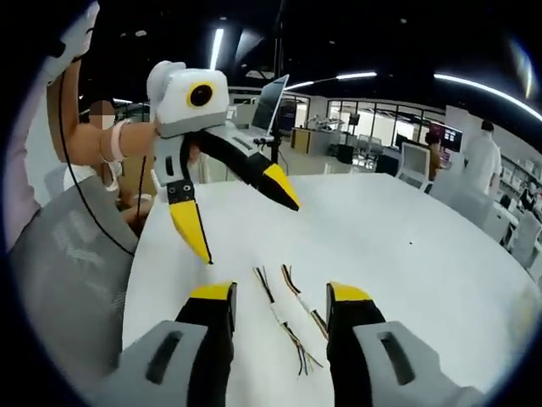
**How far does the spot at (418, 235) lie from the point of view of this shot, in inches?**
14.9 inches

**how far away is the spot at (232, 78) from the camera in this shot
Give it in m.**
4.516 metres

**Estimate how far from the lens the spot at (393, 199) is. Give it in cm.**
59.5 centimetres

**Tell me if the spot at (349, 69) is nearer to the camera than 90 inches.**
Nope

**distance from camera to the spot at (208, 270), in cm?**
26.2 centimetres

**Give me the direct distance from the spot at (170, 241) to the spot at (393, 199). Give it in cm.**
73.6 centimetres

